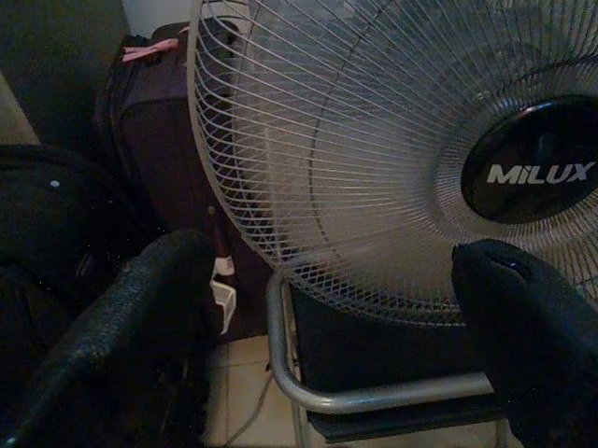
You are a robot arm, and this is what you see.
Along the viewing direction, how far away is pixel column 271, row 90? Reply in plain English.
In camera coordinates, pixel column 271, row 90 has a depth of 8.8 inches.
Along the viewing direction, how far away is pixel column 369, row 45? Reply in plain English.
In camera coordinates, pixel column 369, row 45 has a depth of 7.7 inches.
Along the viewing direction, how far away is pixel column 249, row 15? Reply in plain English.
In camera coordinates, pixel column 249, row 15 has a depth of 7.8 inches.
